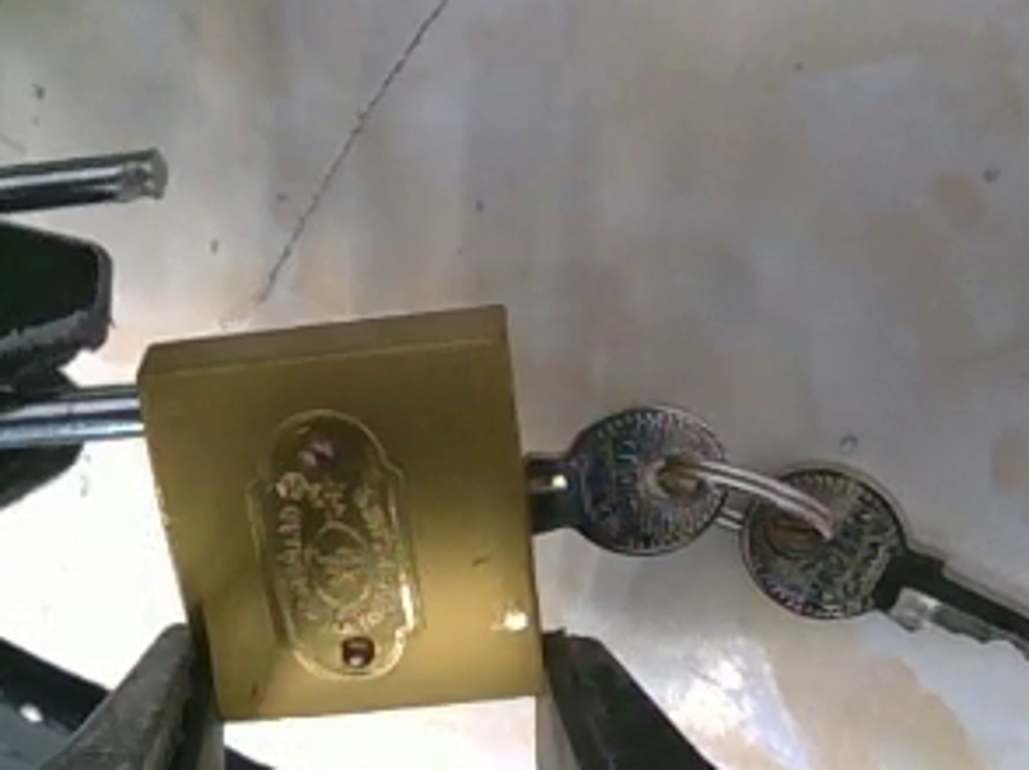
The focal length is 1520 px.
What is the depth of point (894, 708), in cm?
14.3
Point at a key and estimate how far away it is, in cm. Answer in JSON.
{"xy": [852, 575], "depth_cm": 13.5}
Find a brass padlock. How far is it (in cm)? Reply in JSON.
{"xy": [337, 453], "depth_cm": 12.5}
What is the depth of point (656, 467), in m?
0.131
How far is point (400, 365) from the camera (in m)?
0.122
